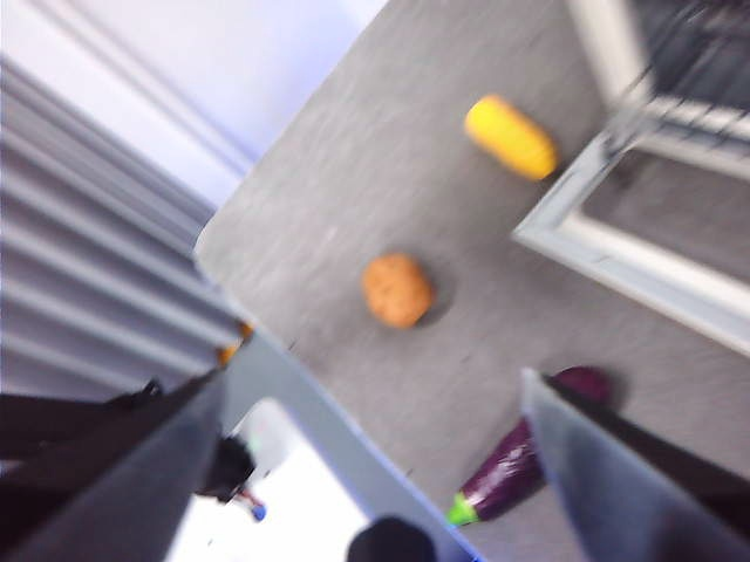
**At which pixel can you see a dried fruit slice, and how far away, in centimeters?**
I don't see a dried fruit slice.

